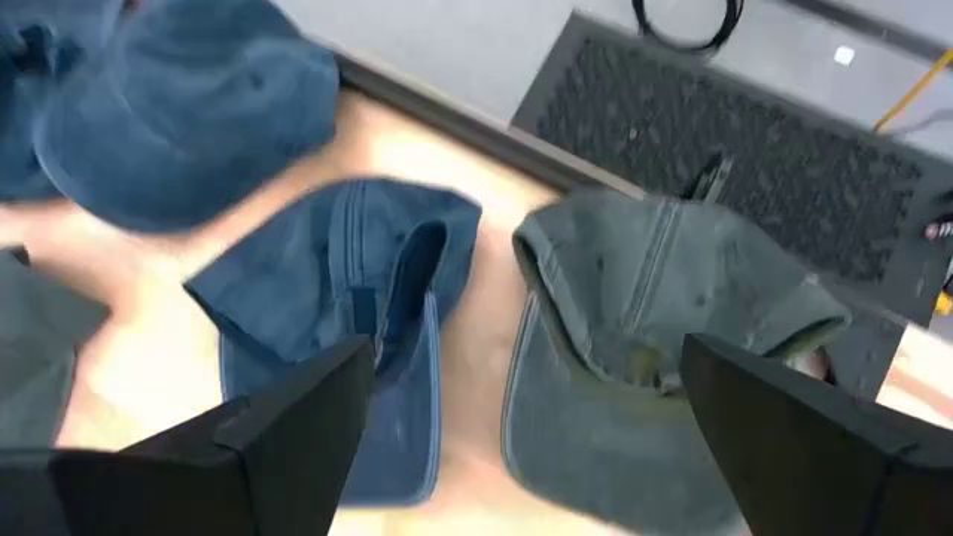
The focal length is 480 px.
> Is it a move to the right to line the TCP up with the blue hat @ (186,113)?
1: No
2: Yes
1
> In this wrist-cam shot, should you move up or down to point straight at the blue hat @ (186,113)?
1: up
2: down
1
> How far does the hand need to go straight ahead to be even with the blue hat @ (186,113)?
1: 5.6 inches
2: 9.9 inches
2
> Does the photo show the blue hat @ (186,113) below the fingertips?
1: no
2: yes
1
